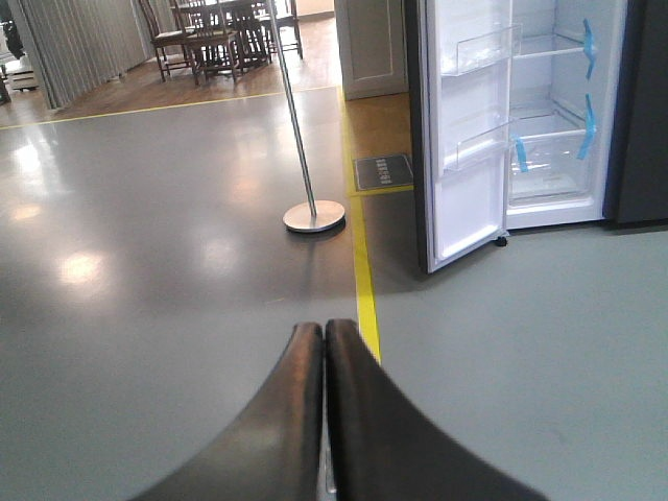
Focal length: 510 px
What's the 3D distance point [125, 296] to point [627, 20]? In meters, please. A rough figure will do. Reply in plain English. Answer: The distance from point [125, 296] to point [627, 20] is 1.9 meters.
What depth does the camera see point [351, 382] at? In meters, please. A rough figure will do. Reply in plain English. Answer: Seen from the camera, point [351, 382] lies at a depth of 0.1 meters.
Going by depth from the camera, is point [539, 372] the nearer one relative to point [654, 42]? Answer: Yes
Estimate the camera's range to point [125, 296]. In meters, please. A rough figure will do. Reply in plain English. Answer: Measured from the camera, point [125, 296] is 1.9 meters away.
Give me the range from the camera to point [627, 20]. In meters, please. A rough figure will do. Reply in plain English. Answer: In camera coordinates, point [627, 20] has a depth of 1.6 meters.
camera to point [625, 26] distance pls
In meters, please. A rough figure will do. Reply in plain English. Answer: The estimated depth of point [625, 26] from the camera is 1.6 meters.
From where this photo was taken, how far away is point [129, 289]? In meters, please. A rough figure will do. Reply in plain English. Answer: Point [129, 289] sits 2.0 meters from the camera.
